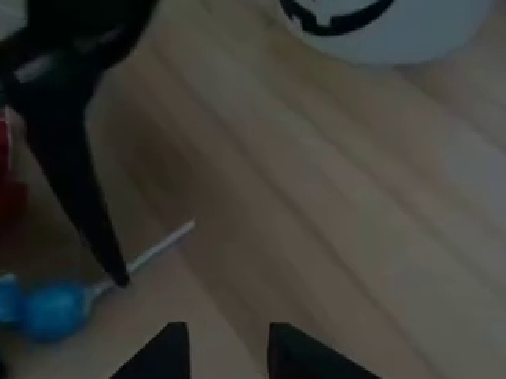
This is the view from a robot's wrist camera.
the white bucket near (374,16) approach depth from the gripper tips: 15.6 cm
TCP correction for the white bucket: 7.4 cm right / 7.7 cm up
